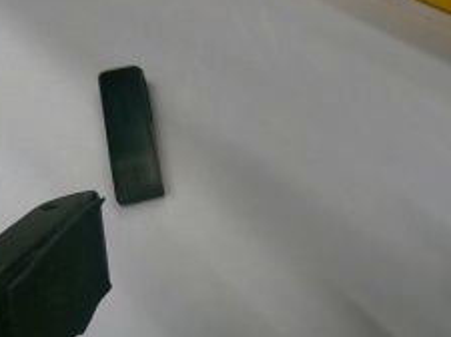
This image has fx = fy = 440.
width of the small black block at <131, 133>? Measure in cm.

1.8 centimeters

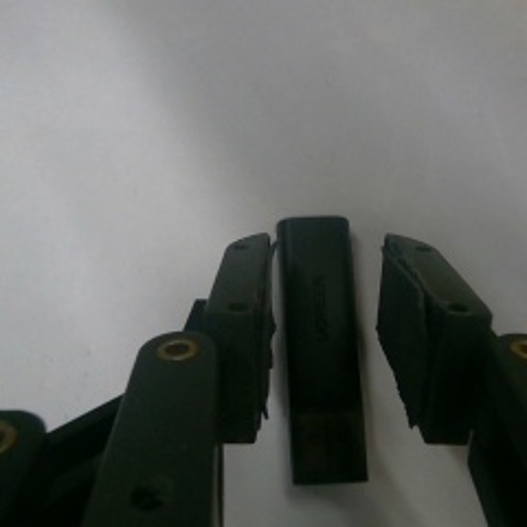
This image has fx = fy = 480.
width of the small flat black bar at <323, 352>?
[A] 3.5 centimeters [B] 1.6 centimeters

[B]

